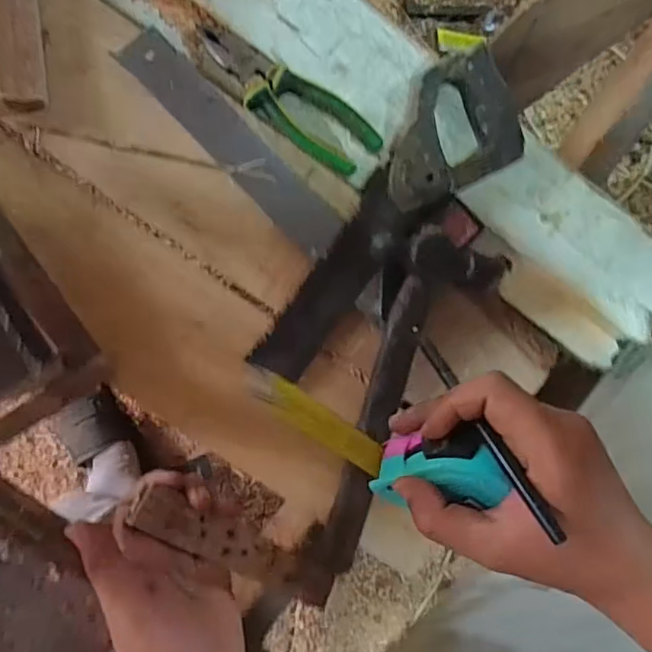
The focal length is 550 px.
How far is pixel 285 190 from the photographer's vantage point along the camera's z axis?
1.468 feet

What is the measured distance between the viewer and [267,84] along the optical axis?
435 mm

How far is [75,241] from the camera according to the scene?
1.401 ft

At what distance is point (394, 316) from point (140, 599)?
0.259m

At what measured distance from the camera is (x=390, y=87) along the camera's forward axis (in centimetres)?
46.4

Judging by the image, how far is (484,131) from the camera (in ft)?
1.501

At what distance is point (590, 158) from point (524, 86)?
1.216 ft

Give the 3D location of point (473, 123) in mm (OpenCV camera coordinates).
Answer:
(124, -171, 463)

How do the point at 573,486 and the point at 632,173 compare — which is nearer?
the point at 573,486

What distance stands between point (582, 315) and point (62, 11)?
0.489 meters

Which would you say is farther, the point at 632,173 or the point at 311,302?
the point at 632,173

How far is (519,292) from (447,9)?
31.21 inches

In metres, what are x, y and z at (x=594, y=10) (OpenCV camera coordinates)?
(0.334, -0.393, 0.686)

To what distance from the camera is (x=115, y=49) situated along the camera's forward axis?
16.81 inches

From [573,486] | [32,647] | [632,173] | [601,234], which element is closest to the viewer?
[573,486]

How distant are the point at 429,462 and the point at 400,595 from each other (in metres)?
0.812

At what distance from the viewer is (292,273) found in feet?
1.473

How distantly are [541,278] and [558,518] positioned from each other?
0.271 metres

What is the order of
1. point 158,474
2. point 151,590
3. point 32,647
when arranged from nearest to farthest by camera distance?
point 151,590 → point 158,474 → point 32,647

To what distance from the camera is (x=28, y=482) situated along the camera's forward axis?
0.890 m

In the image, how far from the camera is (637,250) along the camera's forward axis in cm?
48.8

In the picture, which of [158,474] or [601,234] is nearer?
[158,474]

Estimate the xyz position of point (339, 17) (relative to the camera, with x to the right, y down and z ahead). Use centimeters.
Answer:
(1.1, -25.6, 45.7)
